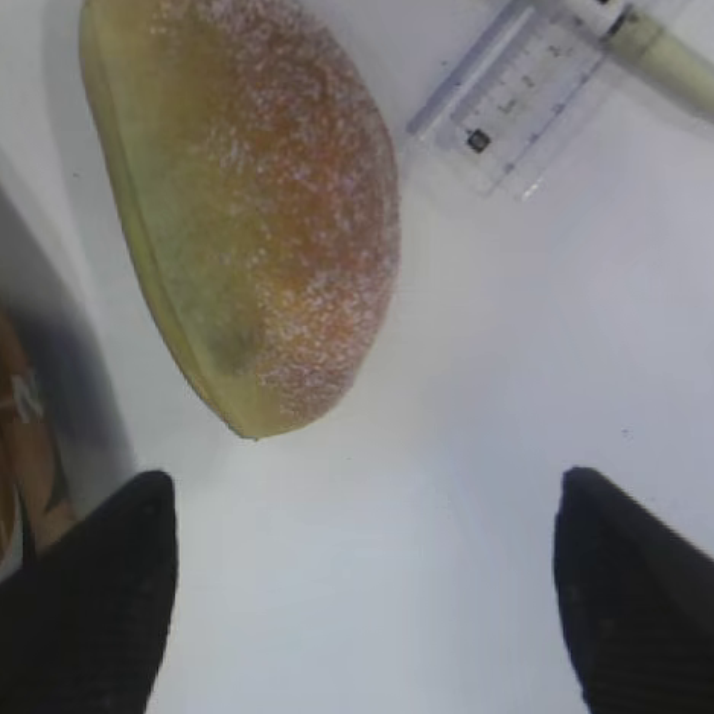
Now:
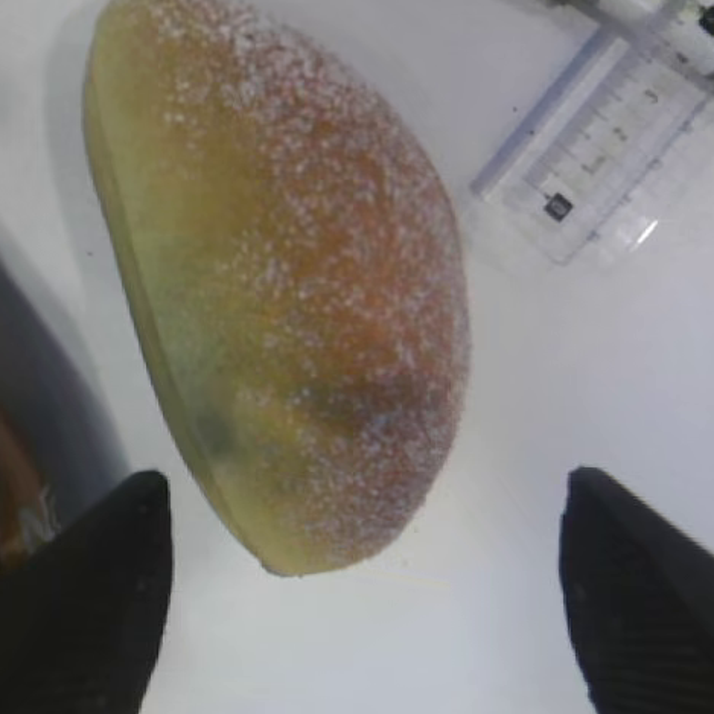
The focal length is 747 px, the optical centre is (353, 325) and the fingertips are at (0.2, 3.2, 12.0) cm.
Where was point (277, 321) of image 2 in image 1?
[239, 192]
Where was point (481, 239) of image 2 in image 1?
[416, 172]
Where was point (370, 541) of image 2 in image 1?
[315, 394]
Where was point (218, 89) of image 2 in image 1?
[194, 7]
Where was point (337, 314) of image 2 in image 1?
[287, 185]
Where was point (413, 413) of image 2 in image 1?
[349, 273]
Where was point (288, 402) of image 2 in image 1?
[248, 261]
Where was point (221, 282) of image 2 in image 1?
[194, 162]
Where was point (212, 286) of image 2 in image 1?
[186, 166]
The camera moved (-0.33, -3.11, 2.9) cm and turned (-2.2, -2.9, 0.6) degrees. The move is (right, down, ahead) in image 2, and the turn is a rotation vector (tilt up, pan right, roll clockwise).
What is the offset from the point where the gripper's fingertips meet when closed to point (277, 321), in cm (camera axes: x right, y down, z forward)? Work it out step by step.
Same point in image 1: (239, 192)
Lens distortion: small
Without the rotation = (239, 192) rotated by (2.2, 2.9, -0.6) degrees = (275, 164)
Shift in y = 164 − 321 = -157 px
Pixels from centre = 164 − 325 = -161 px
Depth = (focal length × move down − pixels from centre × move ahead) ÷ shift = (747 × (-3.11) − (-161) × 2.9) ÷ (-157) = (-2323.17 − (-466.9)) ÷ (-157) = -1856.27 ÷ (-157) = 11.8 cm
Right of the camera = (x − centre x) × depth ÷ focal length = (277 − 353) × 11.8 ÷ 747 = -1.2 cm
Down from the camera = (y − centre y) × depth ÷ focal length = (321 − 325) × 11.8 ÷ 747 = -0.1 cm
Offset = (right, down, depth) − fingertips = (-1.2, -0.1, 11.8) − (0.2, 3.2, 12.0) = (-1.4, -3.3, -0.2) cm
Between the fingers? no
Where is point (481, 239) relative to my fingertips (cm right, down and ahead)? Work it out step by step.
Same point in image 1: (416, 172)
Lens distortion: small
Without the rotation = (416, 172) rotated by (2.2, 2.9, -0.6) degrees = (453, 140)
Shift in y = 140 − 239 = -99 px
Pixels from centre = 140 − 325 = -185 px
Depth = (focal length × move down − pixels from centre × move ahead) ÷ shift = (747 × (-3.11) − (-185) × 2.9) ÷ (-99) = (-2323.17 − (-536.5)) ÷ (-99) = -1786.67 ÷ (-99) = 18.0 cm
Right of the camera = (x − centre x) × depth ÷ focal length = (481 − 353) × 18.0 ÷ 747 = 3.1 cm
Down from the camera = (y − centre y) × depth ÷ focal length = (239 − 325) × 18.0 ÷ 747 = -2.1 cm
Offset = (right, down, depth) − fingertips = (3.1, -2.1, 18.0) − (0.2, 3.2, 12.0) = (2.9, -5.3, 6.0) cm
Between the fingers? no
